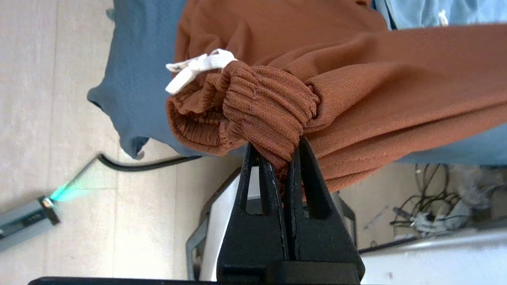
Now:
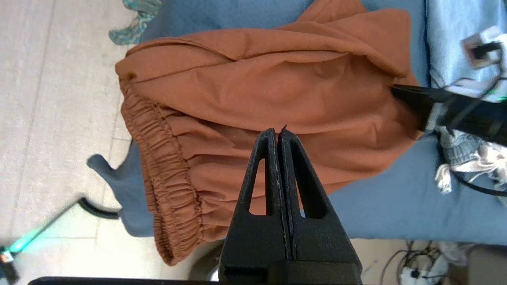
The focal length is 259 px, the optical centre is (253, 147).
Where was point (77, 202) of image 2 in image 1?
[96, 158]
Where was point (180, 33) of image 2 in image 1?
out of view
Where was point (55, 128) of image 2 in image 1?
[72, 98]
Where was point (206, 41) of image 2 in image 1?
out of view
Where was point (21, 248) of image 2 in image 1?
[57, 196]
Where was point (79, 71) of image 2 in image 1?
[86, 47]
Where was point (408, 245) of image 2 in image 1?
[421, 190]
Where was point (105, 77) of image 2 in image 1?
[107, 51]
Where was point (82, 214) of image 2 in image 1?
[102, 168]
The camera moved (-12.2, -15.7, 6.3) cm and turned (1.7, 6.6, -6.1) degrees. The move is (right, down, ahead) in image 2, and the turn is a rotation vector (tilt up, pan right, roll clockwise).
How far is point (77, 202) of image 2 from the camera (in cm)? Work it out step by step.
In image 1: (96, 158)
Lens distortion: small
Without the rotation = (96, 158) rotated by (-1.7, -6.6, 6.1) degrees = (51, 147)
Parallax in y = 147 - 202 = -55 px
Pixels from centre = 147 - 147 = 0 px
Depth = (focal length × move down - pixels from centre × move ahead) / parallax = (259 × (-15.7) - 0 × 6.3) / (-55) = (-4066.3 - 0) / (-55) = -4066.3 / (-55) = 73.9 cm
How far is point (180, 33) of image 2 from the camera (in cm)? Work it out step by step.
In image 1: out of view, so can't triangulate
Estimated depth ≈ 33.1 cm
